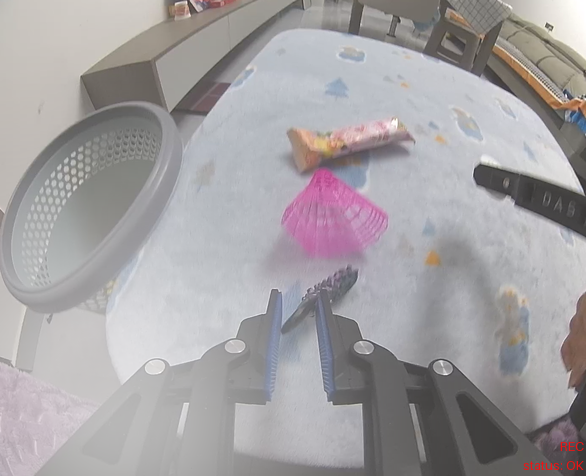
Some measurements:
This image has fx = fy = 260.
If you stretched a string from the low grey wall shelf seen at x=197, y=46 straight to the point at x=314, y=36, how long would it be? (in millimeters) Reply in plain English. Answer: Measured point to point, the low grey wall shelf seen at x=197, y=46 and the point at x=314, y=36 are 501 millimeters apart.
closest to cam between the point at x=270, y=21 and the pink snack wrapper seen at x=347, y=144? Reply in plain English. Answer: From the camera's viewpoint, the closer of the point at x=270, y=21 and the pink snack wrapper seen at x=347, y=144 is the pink snack wrapper seen at x=347, y=144.
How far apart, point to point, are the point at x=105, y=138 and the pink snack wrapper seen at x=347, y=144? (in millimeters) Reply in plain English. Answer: The distance separating the point at x=105, y=138 and the pink snack wrapper seen at x=347, y=144 is roughly 327 millimeters.
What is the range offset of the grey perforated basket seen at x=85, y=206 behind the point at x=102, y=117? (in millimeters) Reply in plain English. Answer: The distance from the camera to the grey perforated basket seen at x=85, y=206 exceeds that to the point at x=102, y=117 by 61 millimeters.
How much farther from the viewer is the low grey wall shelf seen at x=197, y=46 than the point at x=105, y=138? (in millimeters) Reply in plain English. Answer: Taking the point at x=105, y=138 as the reference, the low grey wall shelf seen at x=197, y=46 is farther away by 382 millimeters.
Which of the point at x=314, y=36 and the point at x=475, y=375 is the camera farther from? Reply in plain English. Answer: Between the point at x=314, y=36 and the point at x=475, y=375, the object deeper in the scene is the point at x=314, y=36.
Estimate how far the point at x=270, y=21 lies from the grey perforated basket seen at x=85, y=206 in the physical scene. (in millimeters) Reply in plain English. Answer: A straight line from the grey perforated basket seen at x=85, y=206 to the point at x=270, y=21 would be 2366 millimeters long.
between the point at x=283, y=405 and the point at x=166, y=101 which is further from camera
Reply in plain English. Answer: Of the pair the point at x=283, y=405 and the point at x=166, y=101, the one farther out is the point at x=166, y=101.
